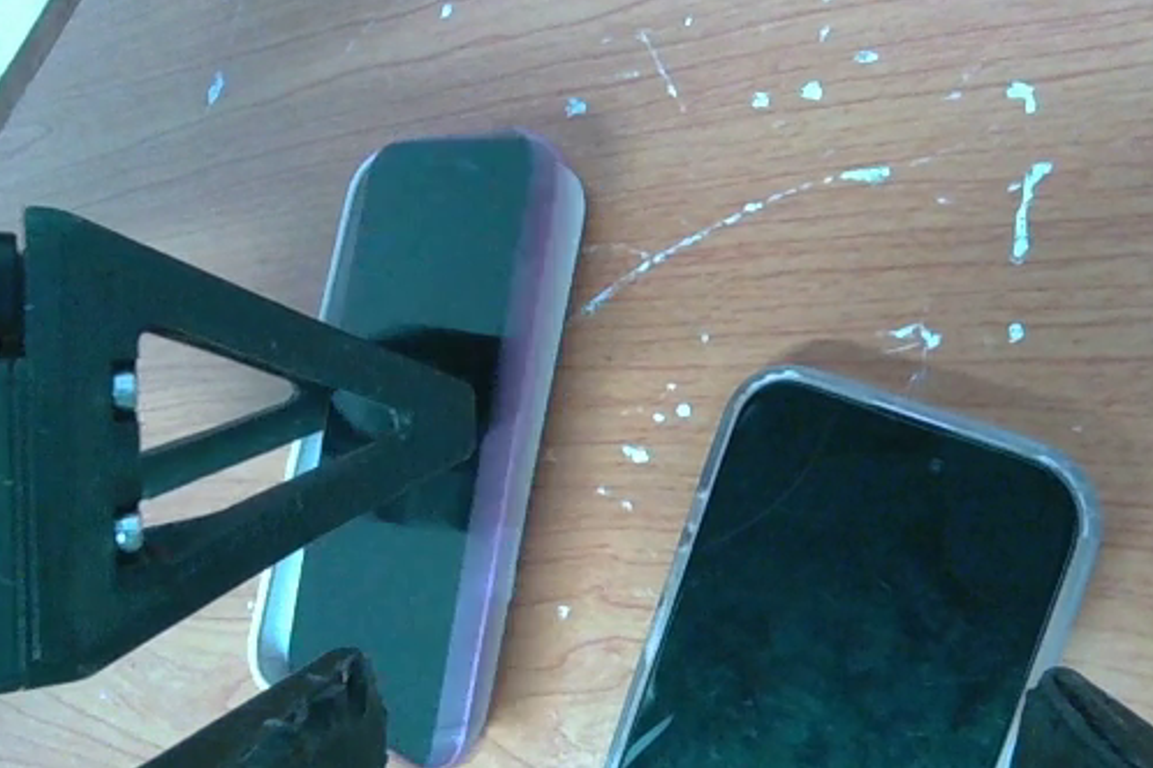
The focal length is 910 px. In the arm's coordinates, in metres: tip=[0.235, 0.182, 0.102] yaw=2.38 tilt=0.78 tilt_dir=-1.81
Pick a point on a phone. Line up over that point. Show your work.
Phone: at (885, 554)
Going straight down, the gripper lands at: (904, 631)
Gap right in the image ≈ -0.003 m
Gap up in the image ≈ 0.014 m
Image right, in the arm's axes = (cos(yaw), sin(yaw)) = (cos(2.38), sin(2.38)) = (-0.724, 0.690)
Image up, in the arm's axes = (-sin(yaw), cos(yaw)) = (-0.690, -0.724)
Move = gap right * image right + gap up * image up = -0.003 * (-0.724, 0.690) + 0.014 * (-0.690, -0.724) = (-0.007, -0.012) m
New position = tip + move = (0.235, 0.182) + (-0.007, -0.012) = (0.228, 0.170) m
Length of the move = sqrt((-0.007)^2 + (-0.012)^2) = 0.014 m
Lined up to begin with (within 0.02 m)? 0.014 < 0.02, so yes
